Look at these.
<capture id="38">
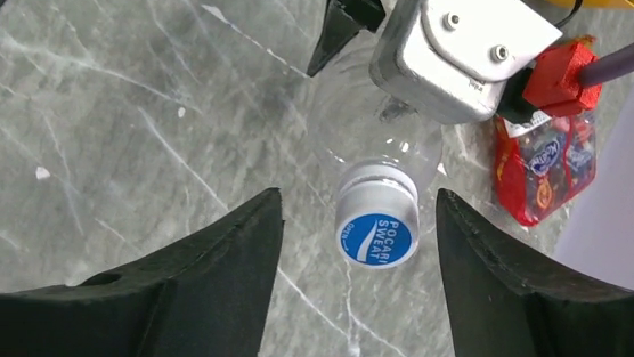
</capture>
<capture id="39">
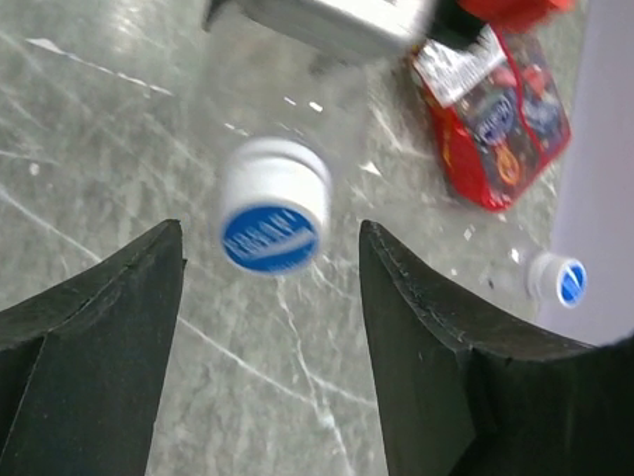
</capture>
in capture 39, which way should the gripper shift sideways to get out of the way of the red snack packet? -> left
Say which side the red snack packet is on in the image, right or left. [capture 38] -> right
